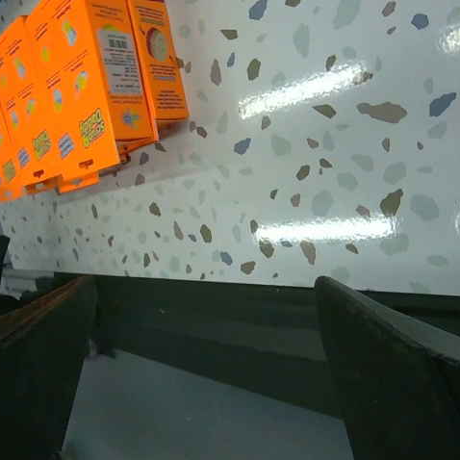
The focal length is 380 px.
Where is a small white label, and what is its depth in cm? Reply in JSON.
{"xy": [117, 48], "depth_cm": 30.2}
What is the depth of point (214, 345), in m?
0.401
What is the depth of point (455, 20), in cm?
20.5
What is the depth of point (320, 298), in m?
0.139
